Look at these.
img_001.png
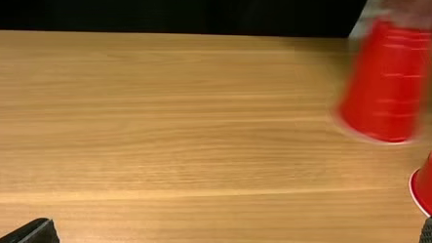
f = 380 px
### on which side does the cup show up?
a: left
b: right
b

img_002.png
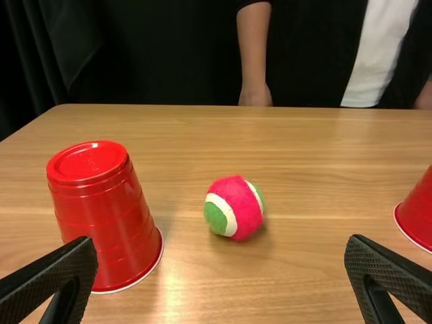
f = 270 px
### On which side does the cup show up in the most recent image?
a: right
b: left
b

